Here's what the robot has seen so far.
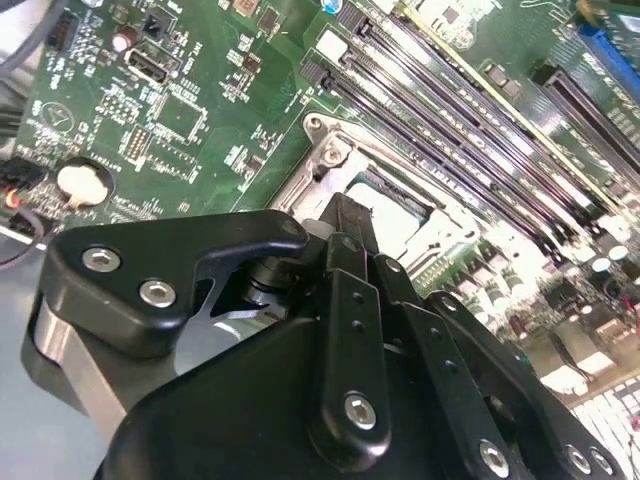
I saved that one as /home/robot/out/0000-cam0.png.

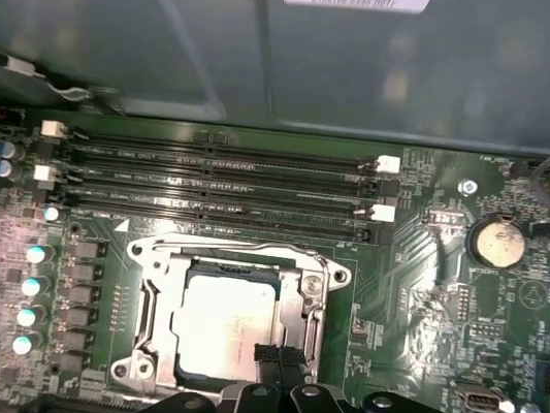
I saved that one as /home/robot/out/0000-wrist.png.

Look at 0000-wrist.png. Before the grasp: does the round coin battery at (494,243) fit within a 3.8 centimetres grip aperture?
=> Yes
